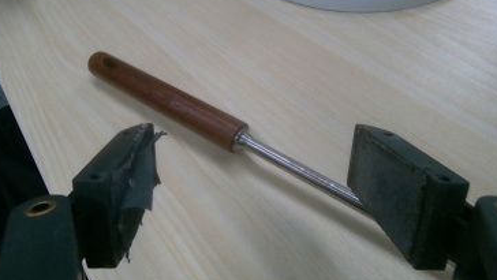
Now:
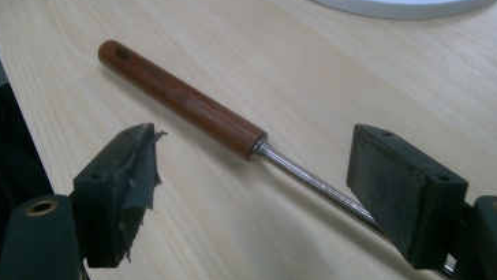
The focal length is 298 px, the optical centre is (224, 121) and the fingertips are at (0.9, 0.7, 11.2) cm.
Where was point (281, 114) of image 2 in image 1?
[263, 107]
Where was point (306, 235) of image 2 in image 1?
[295, 222]
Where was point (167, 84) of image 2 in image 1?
[152, 86]
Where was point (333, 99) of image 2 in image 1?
[313, 90]
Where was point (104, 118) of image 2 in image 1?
[96, 124]
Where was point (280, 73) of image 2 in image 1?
[261, 70]
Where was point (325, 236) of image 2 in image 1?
[315, 222]
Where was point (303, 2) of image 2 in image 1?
[280, 3]
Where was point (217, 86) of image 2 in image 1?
[202, 87]
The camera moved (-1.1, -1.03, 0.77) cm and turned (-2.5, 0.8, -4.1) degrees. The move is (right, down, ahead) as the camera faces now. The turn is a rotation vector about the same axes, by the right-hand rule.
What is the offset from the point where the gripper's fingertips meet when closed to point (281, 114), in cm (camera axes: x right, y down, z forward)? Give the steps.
Same point in image 1: (263, 107)
Lens distortion: small
With the camera's turn undone = (263, 107) rotated by (2.5, -0.8, 4.1) degrees = (260, 97)
Shift in x = 260 - 281 = -21 px
Pixels from centre = 260 - 224 = 36 px
Depth = (focal length * move right - pixels from centre * move ahead) / shift = (298 * (-1.1) - 36 * 0.77) / (-21) = (-327.8 - 27.72) / (-21) = -355.52 / (-21) = 16.9 cm
Right of the camera = (x - centre x) * depth / focal length = (281 - 224) * 16.9 / 298 = 3.2 cm
Down from the camera = (y - centre y) * depth / focal length = (114 - 121) * 16.9 / 298 = -0.4 cm
From the fingertips = (right, down, depth) - fingertips = (3.2, -0.4, 16.9) - (0.9, 0.7, 11.2) = (2.3, -1.1, 5.7) cm
Is that point where the fingertips would close? no
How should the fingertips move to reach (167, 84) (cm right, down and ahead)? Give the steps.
Same point in image 1: (152, 86)
Lens distortion: small
With the camera's turn undone = (152, 86) rotated by (2.5, -0.8, 4.1) degrees = (150, 67)
Shift in x = 150 - 167 = -17 px
Pixels from centre = 150 - 224 = -74 px
Depth = (focal length * move right - pixels from centre * move ahead) / shift = (298 * (-1.1) - (-74) * 0.77) / (-17) = (-327.8 - (-56.98)) / (-17) = -270.82 / (-17) = 15.9 cm
Right of the camera = (x - centre x) * depth / focal length = (167 - 224) * 15.9 / 298 = -3.0 cm
Down from the camera = (y - centre y) * depth / focal length = (84 - 121) * 15.9 / 298 = -2.0 cm
From the fingertips = (right, down, depth) - fingertips = (-3.0, -2.0, 15.9) - (0.9, 0.7, 11.2) = (-3.9, -2.7, 4.7) cm
Is that point where the fingertips would close? no
